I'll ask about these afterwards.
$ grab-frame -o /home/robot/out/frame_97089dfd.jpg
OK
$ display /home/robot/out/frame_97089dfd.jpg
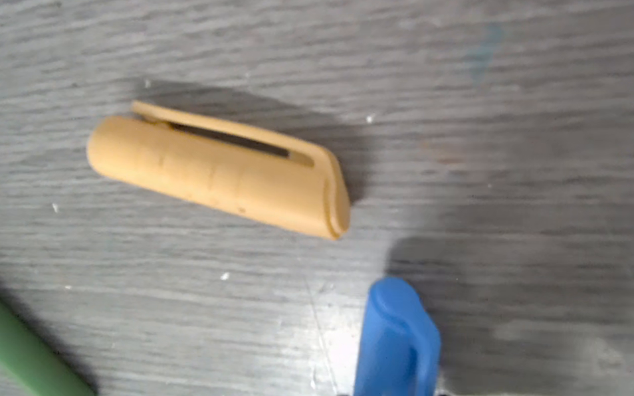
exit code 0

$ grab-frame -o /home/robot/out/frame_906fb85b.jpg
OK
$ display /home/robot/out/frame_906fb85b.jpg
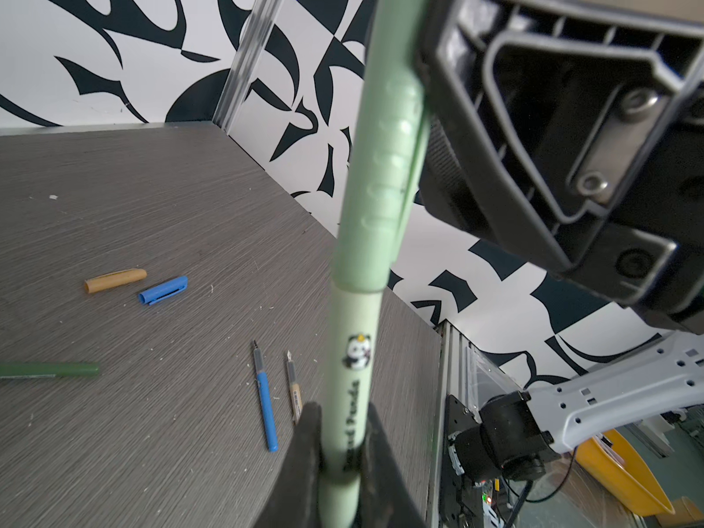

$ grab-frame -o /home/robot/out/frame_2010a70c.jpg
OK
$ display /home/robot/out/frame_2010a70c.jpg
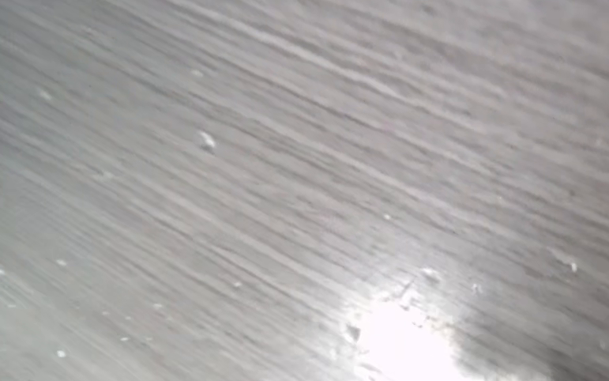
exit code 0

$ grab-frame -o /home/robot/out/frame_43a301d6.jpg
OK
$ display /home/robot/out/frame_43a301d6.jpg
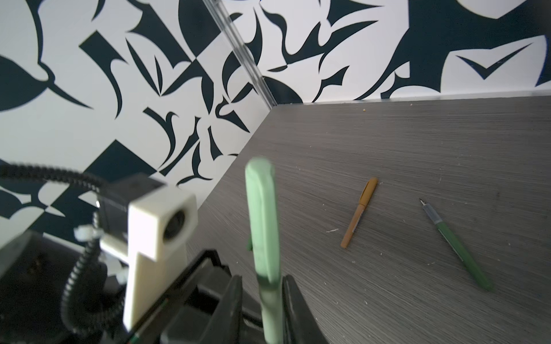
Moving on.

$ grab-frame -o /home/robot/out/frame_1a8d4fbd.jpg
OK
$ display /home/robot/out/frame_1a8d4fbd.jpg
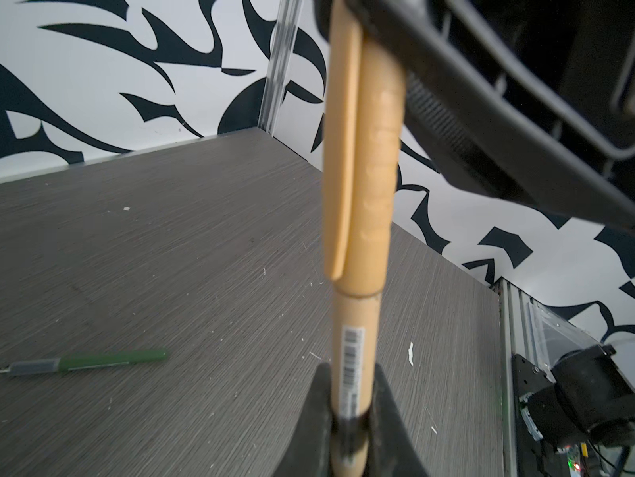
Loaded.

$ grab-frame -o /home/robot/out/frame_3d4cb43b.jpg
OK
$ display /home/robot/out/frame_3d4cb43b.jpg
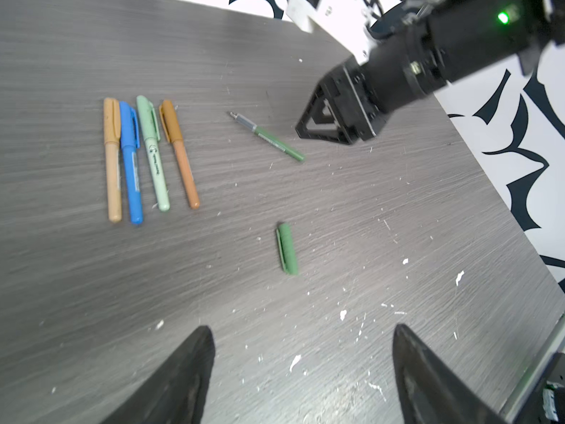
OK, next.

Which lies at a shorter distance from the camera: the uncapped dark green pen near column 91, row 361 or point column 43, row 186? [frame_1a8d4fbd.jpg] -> The uncapped dark green pen near column 91, row 361.
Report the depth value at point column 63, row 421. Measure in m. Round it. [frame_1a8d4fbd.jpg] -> That's 0.25 m.
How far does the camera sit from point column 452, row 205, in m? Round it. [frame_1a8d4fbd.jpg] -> About 0.60 m from the camera.
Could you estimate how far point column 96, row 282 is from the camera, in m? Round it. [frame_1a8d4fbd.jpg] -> Somewhere near 0.33 m.
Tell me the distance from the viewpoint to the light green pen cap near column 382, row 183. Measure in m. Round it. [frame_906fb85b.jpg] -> About 0.06 m from the camera.
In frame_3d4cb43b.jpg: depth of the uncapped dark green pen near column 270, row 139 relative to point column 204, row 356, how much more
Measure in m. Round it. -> 0.25 m, approximately.
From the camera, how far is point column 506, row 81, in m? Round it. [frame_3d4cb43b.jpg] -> Around 0.52 m.
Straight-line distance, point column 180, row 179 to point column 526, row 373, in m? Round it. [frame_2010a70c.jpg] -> My estimate is 0.10 m.
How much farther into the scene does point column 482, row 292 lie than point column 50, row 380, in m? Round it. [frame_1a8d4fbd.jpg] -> 0.28 m behind.
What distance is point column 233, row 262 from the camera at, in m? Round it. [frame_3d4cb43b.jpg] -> Roughly 0.27 m.
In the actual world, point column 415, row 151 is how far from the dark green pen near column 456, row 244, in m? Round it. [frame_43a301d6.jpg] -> ~0.17 m
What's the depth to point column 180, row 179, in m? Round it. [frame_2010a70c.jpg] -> Maybe 0.15 m.
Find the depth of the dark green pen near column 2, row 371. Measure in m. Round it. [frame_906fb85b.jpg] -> Maybe 0.22 m.
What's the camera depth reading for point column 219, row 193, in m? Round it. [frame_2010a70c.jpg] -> It's 0.15 m away.
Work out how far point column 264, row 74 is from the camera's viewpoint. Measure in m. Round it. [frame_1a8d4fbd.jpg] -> Around 0.68 m.
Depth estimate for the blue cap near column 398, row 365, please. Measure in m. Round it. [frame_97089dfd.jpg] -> Depth: 0.09 m.
